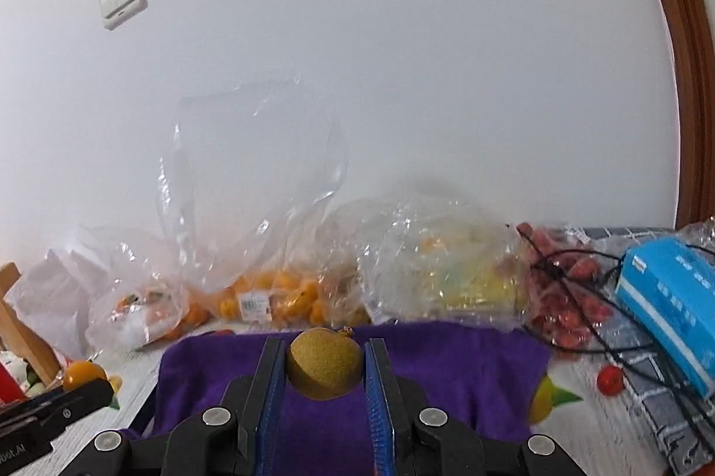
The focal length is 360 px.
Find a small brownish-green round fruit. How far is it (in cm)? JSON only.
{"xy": [326, 372], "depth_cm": 10.7}
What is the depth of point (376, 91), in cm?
41.1
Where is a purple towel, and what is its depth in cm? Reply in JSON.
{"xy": [464, 374], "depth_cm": 29.2}
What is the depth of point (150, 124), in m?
0.489
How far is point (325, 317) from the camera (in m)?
0.403
